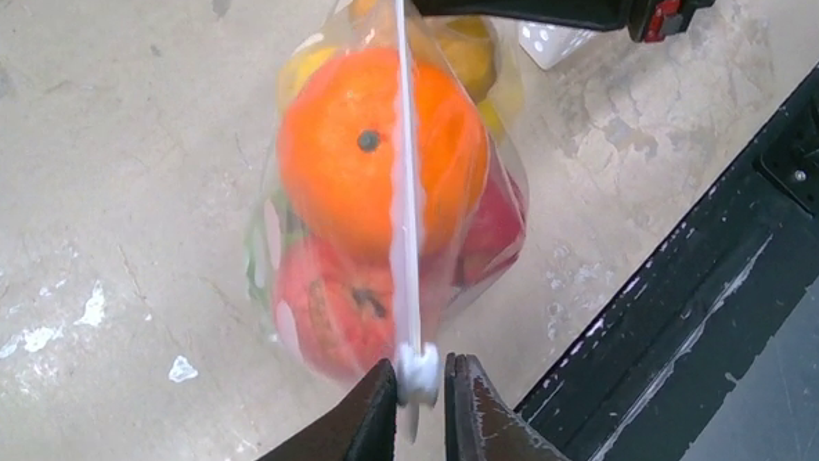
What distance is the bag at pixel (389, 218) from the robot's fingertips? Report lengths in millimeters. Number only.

53

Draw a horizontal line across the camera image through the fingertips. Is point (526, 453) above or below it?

below

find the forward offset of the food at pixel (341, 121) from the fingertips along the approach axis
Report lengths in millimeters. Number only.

80

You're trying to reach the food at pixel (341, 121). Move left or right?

left

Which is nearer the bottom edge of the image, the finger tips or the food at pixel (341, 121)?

the finger tips

